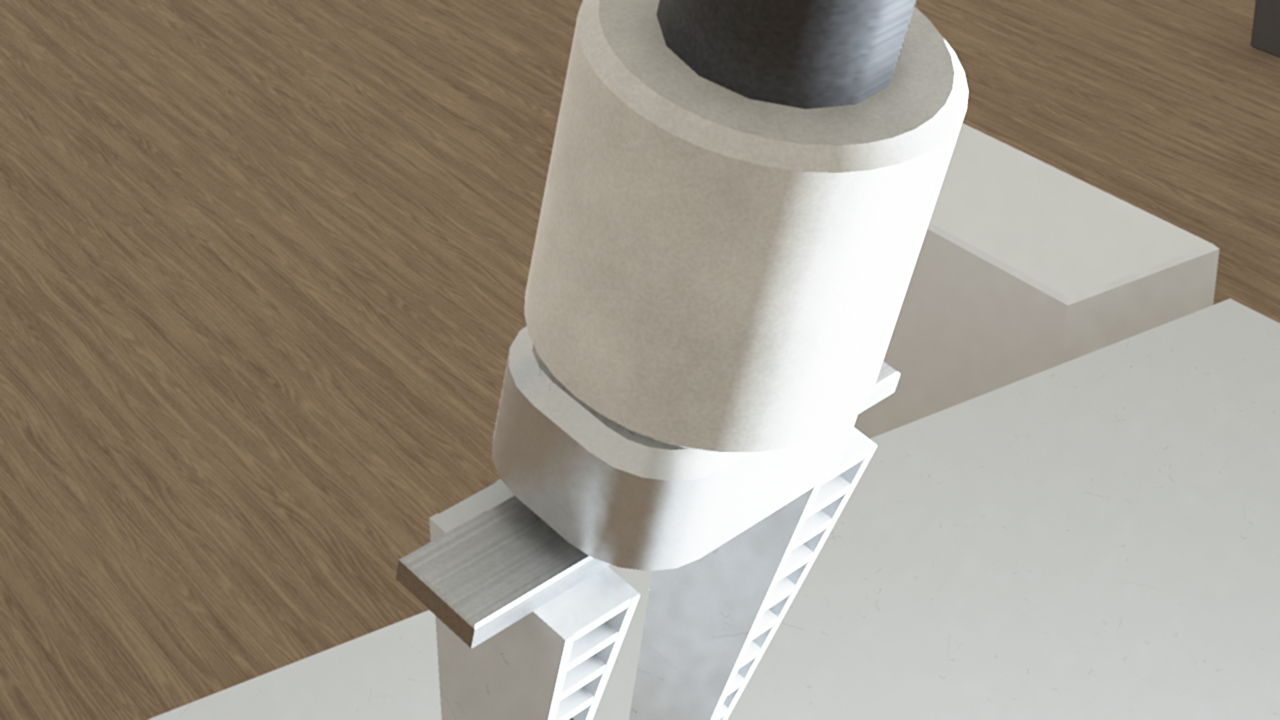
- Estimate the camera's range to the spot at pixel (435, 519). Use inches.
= 16.0
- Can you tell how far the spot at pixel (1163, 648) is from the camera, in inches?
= 43.9
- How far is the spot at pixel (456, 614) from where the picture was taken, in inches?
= 15.1
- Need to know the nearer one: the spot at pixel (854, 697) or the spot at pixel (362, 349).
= spot at pixel (854, 697)
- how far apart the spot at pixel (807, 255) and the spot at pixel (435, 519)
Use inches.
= 3.8
